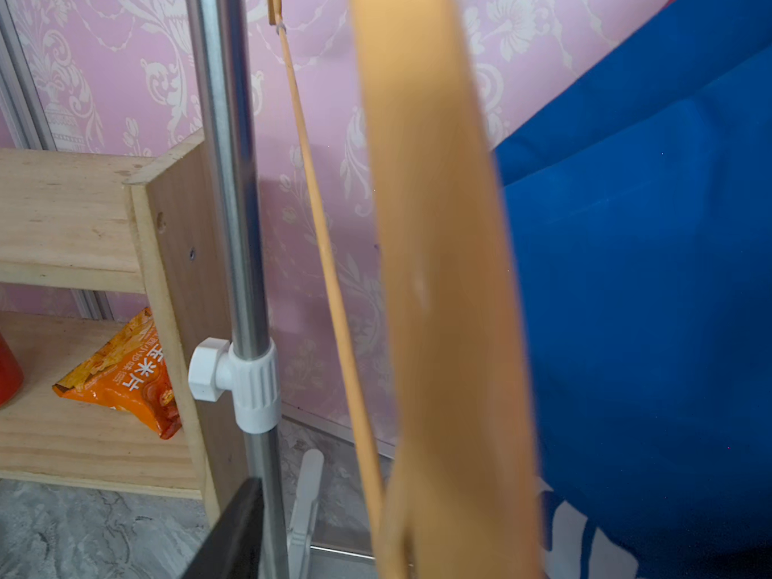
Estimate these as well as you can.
| jaw tips to the orange snack bag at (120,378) forward along the approach axis | 0.234 m |
| the orange snack bag left/right from fingers | left 0.212 m |
